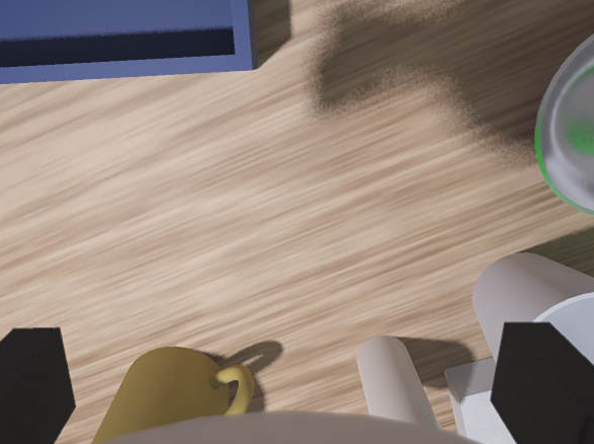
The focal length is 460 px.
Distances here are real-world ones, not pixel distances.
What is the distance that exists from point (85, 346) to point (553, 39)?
37.3 centimetres

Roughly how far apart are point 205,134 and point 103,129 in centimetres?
6.3

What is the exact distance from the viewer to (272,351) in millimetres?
341

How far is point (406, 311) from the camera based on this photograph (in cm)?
33.3

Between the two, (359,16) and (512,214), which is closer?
(359,16)

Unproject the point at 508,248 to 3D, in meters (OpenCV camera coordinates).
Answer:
(0.146, 0.019, 0.319)

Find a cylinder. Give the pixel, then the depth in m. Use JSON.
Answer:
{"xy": [393, 382], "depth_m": 0.290}

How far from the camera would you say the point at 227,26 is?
0.866 ft

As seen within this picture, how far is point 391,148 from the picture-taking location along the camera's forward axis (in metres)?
0.293

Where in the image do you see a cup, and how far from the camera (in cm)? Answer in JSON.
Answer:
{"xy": [542, 293], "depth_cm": 25.5}

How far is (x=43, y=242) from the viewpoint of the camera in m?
0.307

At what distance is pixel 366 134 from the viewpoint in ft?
0.950

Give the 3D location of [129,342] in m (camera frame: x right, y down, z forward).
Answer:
(-0.124, 0.089, 0.335)

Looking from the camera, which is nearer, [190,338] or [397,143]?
[397,143]

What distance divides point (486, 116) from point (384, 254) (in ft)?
0.362

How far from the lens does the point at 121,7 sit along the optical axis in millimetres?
259

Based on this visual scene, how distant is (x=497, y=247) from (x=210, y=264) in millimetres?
199

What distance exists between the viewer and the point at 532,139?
0.294 m

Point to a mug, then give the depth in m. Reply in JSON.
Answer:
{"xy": [173, 392], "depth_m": 0.292}
